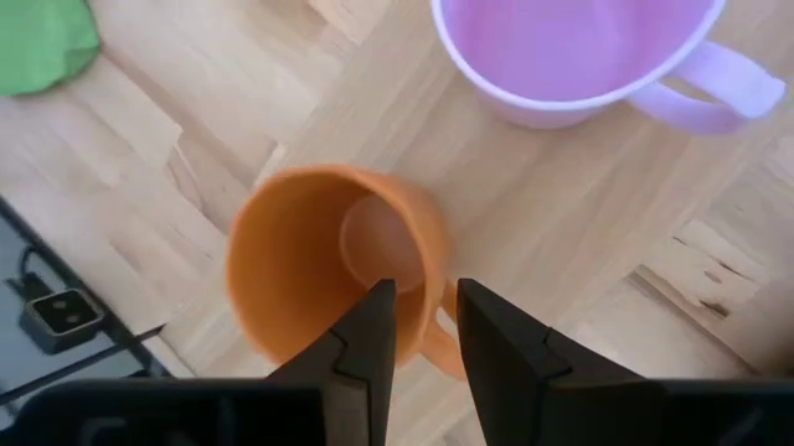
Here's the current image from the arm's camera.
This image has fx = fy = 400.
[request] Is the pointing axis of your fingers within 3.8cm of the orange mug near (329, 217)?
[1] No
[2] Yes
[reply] 1
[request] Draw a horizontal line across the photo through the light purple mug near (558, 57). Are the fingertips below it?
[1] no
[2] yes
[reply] 2
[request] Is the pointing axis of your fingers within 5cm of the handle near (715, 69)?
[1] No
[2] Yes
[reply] 1
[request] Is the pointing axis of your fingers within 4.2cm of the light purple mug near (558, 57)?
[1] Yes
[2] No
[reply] 2
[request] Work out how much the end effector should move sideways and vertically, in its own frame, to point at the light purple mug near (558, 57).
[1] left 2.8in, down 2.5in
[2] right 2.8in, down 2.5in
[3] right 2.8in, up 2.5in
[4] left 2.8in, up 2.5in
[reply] 3
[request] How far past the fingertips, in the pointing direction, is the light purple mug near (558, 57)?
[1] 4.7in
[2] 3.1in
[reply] 1
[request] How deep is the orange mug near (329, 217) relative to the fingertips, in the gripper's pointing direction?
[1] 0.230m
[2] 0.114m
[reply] 2
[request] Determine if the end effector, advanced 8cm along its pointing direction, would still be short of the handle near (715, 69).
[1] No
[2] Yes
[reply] 1
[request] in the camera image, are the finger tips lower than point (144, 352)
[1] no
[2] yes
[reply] 1
